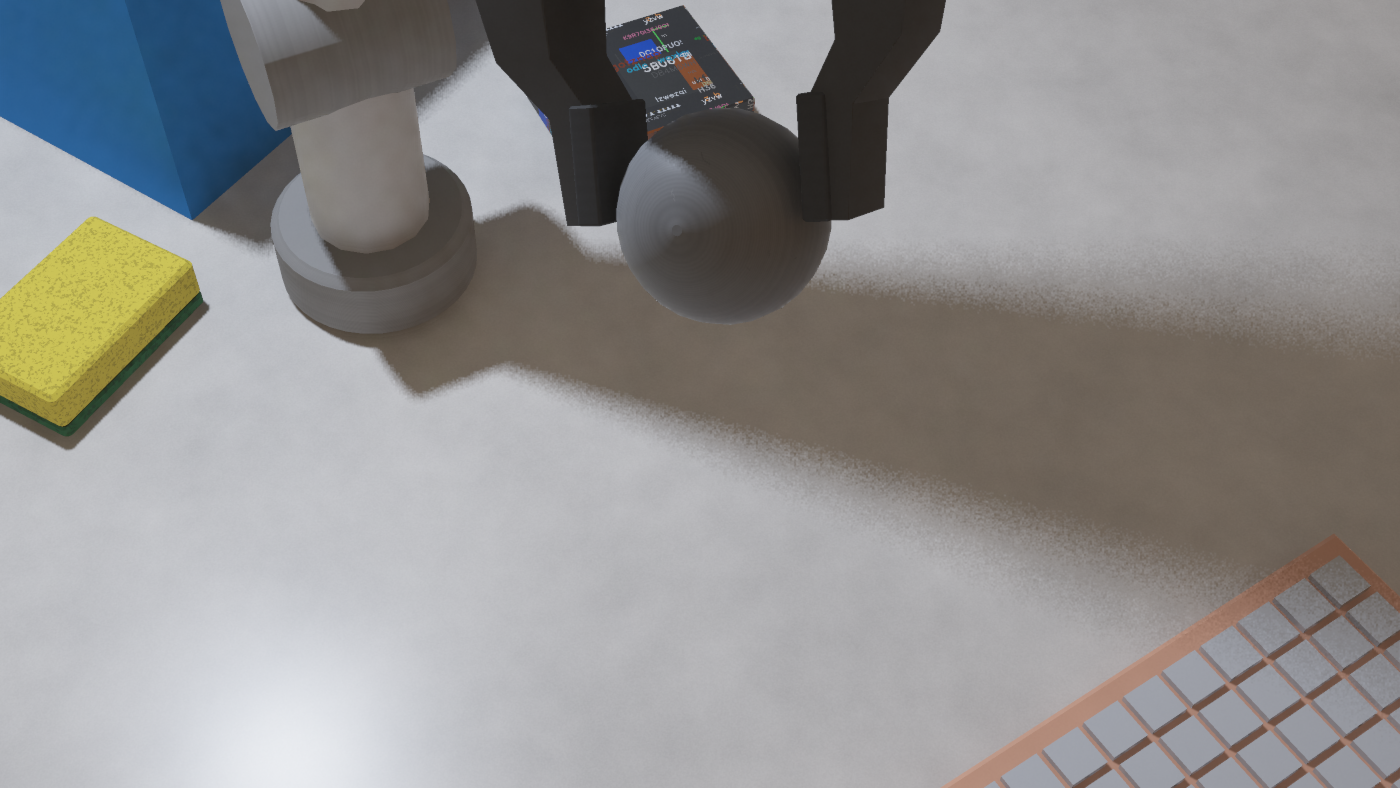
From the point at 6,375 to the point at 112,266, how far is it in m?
0.065

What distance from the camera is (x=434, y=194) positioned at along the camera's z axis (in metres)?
0.709

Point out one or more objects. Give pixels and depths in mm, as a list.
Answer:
- ball [719,217]: 308 mm

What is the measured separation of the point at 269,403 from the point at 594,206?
39.0 centimetres

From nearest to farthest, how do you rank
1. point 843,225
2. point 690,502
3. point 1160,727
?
1. point 1160,727
2. point 690,502
3. point 843,225

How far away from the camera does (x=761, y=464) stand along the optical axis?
0.671 m

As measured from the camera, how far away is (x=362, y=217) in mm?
671

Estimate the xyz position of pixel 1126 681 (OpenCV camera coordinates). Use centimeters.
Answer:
(15.5, 10.4, 60.0)

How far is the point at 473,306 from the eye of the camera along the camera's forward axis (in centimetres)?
71.8

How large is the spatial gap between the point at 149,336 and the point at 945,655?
13.78 inches

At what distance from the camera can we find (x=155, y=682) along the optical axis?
603 mm

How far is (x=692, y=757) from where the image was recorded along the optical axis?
0.592m

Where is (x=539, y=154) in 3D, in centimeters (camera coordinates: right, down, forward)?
(-7.5, -11.2, 77.6)

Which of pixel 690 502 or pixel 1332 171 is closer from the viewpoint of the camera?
pixel 690 502

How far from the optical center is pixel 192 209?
74.0 cm

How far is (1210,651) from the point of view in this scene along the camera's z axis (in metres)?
0.605

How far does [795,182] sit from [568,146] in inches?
1.88

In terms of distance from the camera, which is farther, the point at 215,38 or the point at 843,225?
the point at 843,225
